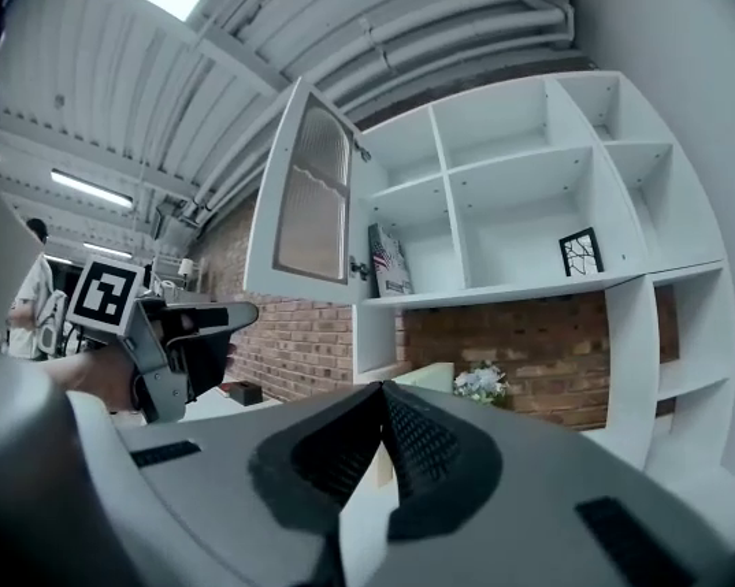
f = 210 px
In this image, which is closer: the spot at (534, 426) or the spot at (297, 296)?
spot at (534, 426)
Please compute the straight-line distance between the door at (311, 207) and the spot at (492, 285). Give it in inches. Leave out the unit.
22.2
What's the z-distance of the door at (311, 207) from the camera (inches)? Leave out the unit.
17.8
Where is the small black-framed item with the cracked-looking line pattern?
On a shelf of the white unit
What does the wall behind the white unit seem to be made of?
It seems to be made of reddish-brown brick.
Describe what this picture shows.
A wide-angle view past a dark gripper shows a white shelving unit with an open glass-paned door, a few items inside it, and another gripper device held out on the left.
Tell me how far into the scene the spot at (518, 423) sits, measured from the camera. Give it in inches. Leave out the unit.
2.4
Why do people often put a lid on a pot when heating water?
A lid keeps heat and steam in, so the water boils sooner.
